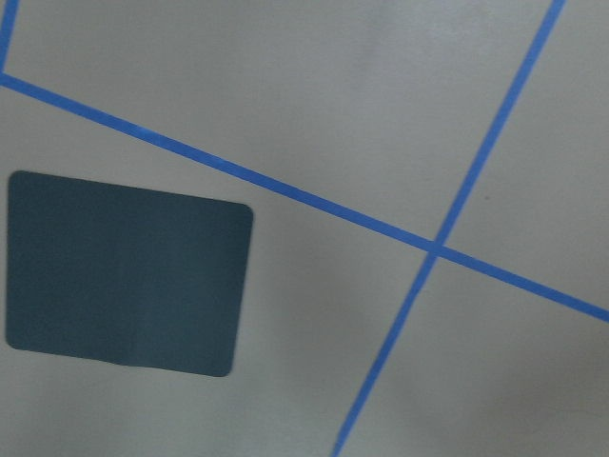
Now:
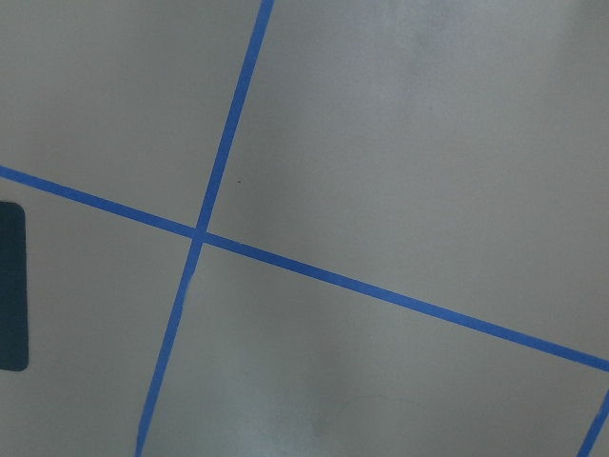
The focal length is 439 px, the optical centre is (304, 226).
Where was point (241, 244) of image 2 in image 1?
[477, 260]
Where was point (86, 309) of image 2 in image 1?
[303, 317]
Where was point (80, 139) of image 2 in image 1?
[327, 142]
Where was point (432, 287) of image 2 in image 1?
out of view
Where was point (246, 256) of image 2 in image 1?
[480, 272]
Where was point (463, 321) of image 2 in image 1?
out of view
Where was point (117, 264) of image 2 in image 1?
[344, 273]
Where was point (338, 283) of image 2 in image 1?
[566, 303]
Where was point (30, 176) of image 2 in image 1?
[266, 177]
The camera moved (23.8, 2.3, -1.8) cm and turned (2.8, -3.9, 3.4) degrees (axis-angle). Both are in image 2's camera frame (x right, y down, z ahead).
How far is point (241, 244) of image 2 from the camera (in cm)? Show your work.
Match in image 1: (477, 260)
Lens distortion: small
With the camera's turn undone = (477, 260) rotated by (-2.8, 3.9, -3.4) degrees = (516, 271)
Shift in x = 516 − 241 = 275 px
Pixels from centre = 516 − 304 = 212 px
Depth = (focal length × move right − pixels from centre × move ahead) ÷ shift = (439 × 23.8 − 212 × (-1.8)) ÷ 275 = (10448.2 − (-381.6)) ÷ 275 = 10829.8 ÷ 275 = 39.4 cm
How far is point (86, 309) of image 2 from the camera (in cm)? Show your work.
Match in image 1: (303, 317)
Lens distortion: small
With the camera's turn undone = (303, 317) rotated by (-2.8, 3.9, -3.4) degrees = (339, 339)
Shift in x = 339 − 86 = 253 px
Pixels from centre = 339 − 304 = 35 px
Depth = (focal length × move right − pixels from centre × move ahead) ÷ shift = (439 × 23.8 − 35 × (-1.8)) ÷ 253 = (10448.2 − (-63)) ÷ 253 = 10511.2 ÷ 253 = 41.5 cm
